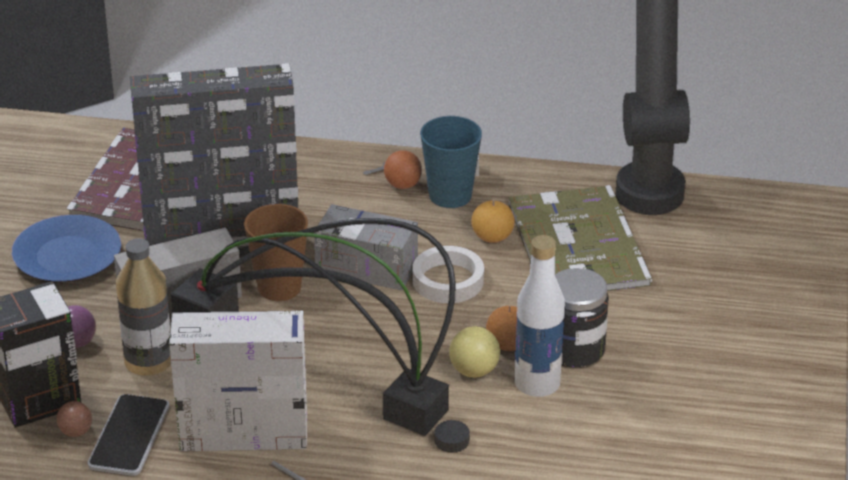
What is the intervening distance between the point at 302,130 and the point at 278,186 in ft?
6.052

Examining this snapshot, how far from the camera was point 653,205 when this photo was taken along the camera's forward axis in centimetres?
317.4

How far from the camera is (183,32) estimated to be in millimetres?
5206

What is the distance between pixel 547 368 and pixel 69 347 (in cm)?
61.4

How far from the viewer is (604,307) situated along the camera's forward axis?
287.4cm

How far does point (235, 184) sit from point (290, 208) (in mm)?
85

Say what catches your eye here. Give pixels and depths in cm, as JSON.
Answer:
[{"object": "cup", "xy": [275, 256], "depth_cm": 297.0}, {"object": "phone", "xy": [128, 434], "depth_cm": 280.1}]

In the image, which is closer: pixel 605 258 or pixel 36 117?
pixel 605 258

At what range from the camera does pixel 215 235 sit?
3.016 metres

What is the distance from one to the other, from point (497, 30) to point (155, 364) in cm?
247.0

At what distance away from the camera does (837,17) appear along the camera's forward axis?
17.277ft

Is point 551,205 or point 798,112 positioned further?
point 798,112

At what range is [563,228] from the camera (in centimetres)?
314.3

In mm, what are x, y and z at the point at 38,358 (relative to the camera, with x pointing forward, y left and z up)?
(2775, 488, -150)

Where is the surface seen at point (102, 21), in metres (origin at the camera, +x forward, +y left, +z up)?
(4.843, 0.710, 0.482)

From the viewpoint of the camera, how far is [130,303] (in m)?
2.833

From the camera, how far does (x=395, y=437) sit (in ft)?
9.217
